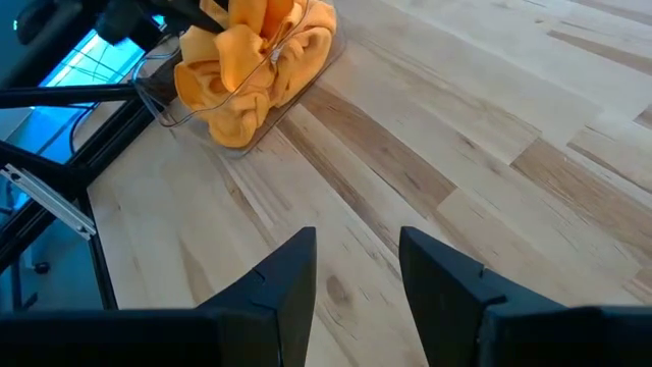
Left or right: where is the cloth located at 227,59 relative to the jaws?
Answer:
Hmm, left.
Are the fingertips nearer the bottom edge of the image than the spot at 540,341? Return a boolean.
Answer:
False.
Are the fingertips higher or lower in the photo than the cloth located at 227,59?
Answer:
The fingertips are lower in the photo.
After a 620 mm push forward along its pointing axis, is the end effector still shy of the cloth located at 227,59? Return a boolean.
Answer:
False
